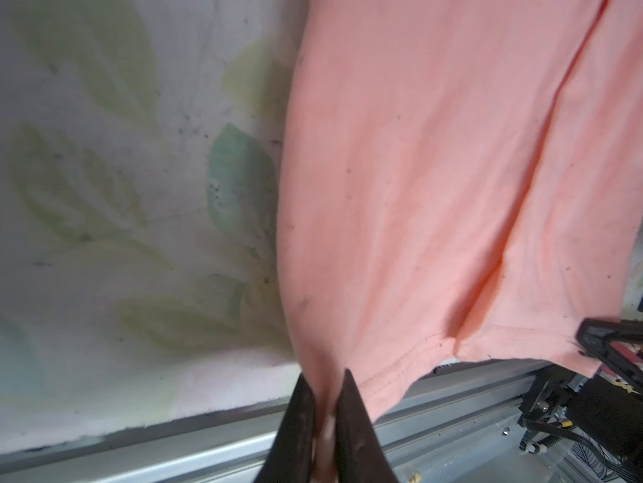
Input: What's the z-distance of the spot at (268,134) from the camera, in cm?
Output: approx. 8.3 cm
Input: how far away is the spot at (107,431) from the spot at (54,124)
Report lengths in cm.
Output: approx. 9.4 cm
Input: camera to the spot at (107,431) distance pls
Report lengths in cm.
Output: approx. 9.7 cm
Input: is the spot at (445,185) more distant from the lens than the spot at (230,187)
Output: yes
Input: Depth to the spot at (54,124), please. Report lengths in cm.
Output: approx. 6.3 cm
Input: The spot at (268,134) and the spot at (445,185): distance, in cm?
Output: approx. 7.0 cm
